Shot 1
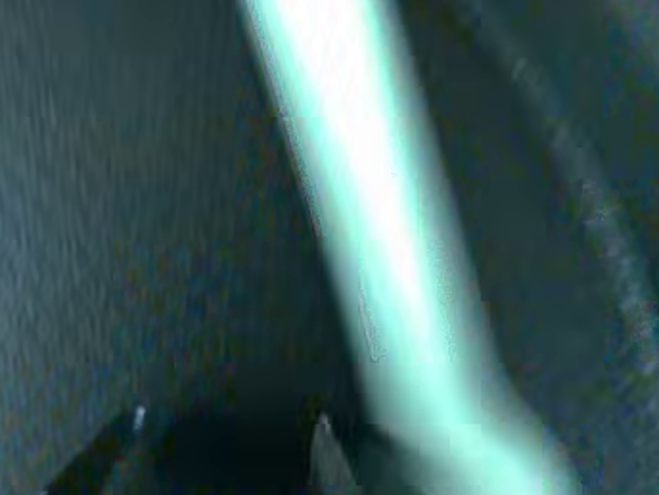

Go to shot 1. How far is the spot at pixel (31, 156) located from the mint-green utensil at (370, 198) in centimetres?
5.6 cm
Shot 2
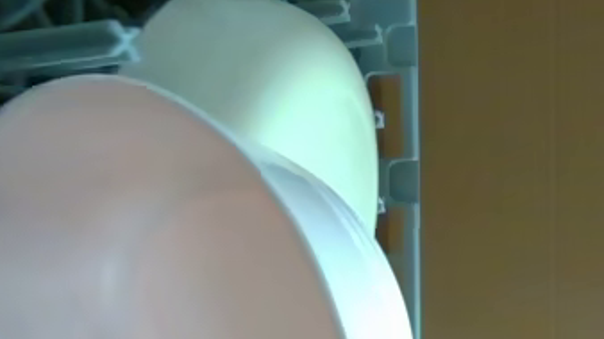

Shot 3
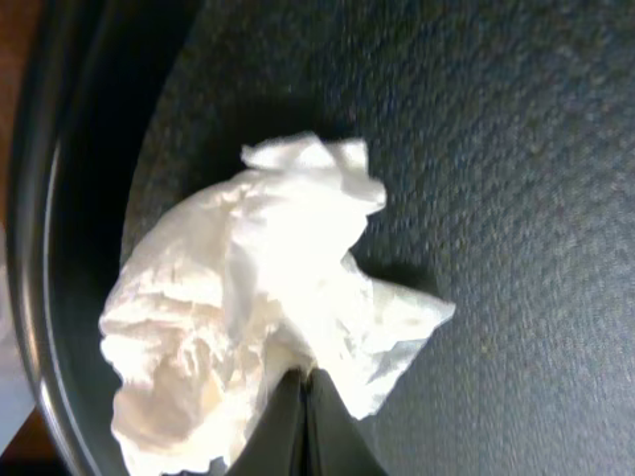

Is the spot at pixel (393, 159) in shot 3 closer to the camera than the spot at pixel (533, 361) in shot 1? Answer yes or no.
Yes
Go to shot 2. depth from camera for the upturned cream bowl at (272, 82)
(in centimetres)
21.8 cm
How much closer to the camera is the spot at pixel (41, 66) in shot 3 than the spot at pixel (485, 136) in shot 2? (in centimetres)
52.7 cm
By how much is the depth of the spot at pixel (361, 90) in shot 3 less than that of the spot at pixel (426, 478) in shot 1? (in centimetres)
2.0 cm
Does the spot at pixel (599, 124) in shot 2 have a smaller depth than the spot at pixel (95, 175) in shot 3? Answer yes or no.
No
